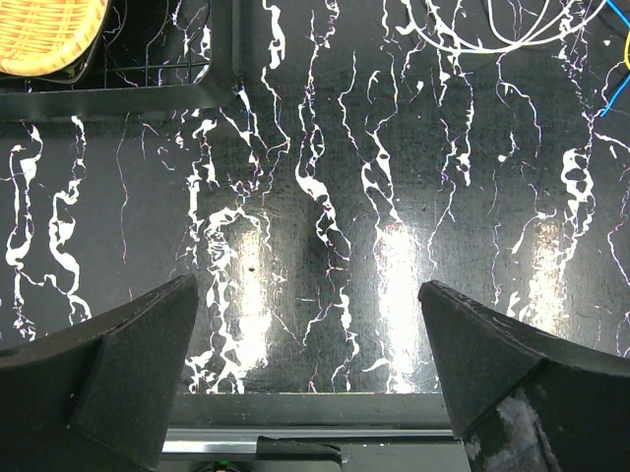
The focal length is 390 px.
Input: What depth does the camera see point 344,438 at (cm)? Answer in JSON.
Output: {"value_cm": 32.6}
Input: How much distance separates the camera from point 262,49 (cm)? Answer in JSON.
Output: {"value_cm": 31.8}
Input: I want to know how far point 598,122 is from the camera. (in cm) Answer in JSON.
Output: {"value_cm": 31.1}
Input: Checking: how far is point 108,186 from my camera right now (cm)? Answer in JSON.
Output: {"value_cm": 32.5}
